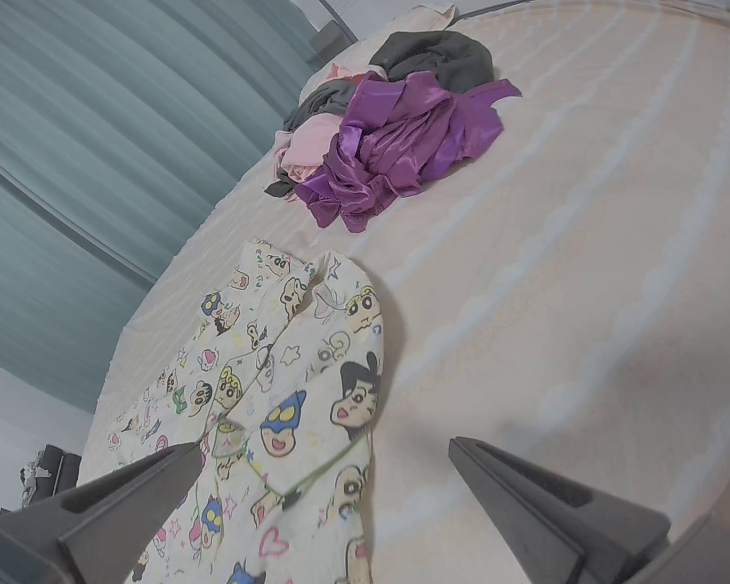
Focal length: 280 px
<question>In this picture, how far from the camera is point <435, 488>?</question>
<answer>Roughly 129 millimeters from the viewpoint.</answer>
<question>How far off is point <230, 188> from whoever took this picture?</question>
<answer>Somewhere near 1364 millimeters.</answer>
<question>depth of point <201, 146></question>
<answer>About 1198 millimeters from the camera.</answer>
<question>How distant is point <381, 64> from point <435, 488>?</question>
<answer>My estimate is 496 millimeters.</answer>
